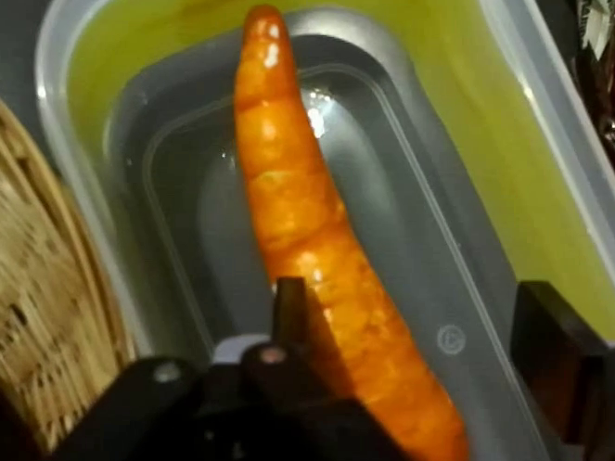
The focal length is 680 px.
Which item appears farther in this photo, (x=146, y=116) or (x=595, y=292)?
(x=146, y=116)

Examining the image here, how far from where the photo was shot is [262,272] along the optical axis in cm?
20.9

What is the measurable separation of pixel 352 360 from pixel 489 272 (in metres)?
0.078

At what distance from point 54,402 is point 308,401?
101 millimetres

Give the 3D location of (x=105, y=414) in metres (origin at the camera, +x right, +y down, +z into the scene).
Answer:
(-0.032, 0.029, 0.105)

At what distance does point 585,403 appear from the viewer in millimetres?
131

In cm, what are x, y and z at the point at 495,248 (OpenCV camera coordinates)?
(6.0, 0.6, 21.7)

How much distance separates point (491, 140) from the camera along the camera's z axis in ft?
0.642

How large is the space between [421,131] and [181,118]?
3.02 inches

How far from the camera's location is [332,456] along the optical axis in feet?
0.293

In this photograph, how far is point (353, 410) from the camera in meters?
0.100

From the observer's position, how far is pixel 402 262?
21.7cm

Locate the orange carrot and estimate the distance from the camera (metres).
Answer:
[293, 204], 0.170 metres

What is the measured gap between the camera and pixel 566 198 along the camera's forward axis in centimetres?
17.2

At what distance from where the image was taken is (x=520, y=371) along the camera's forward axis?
163mm

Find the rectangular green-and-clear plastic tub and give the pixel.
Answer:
(557,138)

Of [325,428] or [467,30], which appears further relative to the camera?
[467,30]

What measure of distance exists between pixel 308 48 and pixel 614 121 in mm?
94

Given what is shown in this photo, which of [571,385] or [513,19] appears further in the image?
[513,19]
